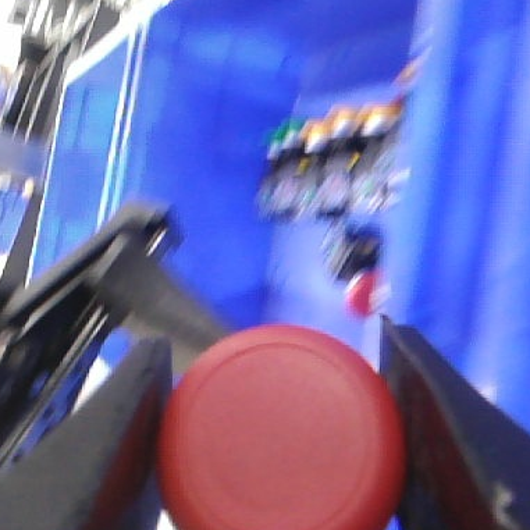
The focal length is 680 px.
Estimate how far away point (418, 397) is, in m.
0.093
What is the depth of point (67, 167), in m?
1.004
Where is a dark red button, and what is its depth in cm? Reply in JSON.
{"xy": [281, 441], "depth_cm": 9.3}
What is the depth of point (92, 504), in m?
0.070
